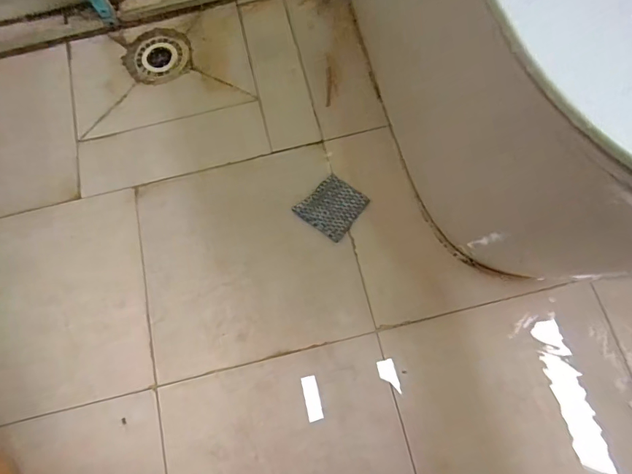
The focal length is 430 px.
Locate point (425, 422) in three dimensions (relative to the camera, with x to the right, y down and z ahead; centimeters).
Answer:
(14.1, 23.9, 55.1)

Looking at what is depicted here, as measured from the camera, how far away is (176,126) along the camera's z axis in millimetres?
682

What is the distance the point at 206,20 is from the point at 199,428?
2.216 feet

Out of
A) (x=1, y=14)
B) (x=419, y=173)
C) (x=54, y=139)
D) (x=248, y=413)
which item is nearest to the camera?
(x=248, y=413)

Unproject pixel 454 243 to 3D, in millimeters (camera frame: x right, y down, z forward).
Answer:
(196, 10, 606)

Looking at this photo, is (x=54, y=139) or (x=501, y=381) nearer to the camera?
(x=501, y=381)

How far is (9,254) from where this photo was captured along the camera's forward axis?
64.1 centimetres

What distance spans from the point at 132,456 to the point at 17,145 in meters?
0.515

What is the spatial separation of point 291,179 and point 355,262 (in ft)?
0.540

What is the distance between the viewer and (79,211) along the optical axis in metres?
0.652

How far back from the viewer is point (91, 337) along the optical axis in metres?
0.597

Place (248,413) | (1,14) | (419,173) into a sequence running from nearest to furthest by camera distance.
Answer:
(248,413) → (419,173) → (1,14)

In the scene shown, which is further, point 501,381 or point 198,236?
point 198,236

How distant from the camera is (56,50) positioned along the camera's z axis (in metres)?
0.751

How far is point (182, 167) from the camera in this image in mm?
668

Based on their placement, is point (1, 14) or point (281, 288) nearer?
point (281, 288)

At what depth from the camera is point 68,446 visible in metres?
0.544

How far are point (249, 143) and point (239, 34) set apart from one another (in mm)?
210

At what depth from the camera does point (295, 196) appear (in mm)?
644

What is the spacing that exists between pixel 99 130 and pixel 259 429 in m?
0.532

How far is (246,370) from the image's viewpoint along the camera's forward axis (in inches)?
22.34

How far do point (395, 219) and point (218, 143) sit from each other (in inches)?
11.90

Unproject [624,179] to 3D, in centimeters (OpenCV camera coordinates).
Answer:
(15.3, -2.9, 21.2)
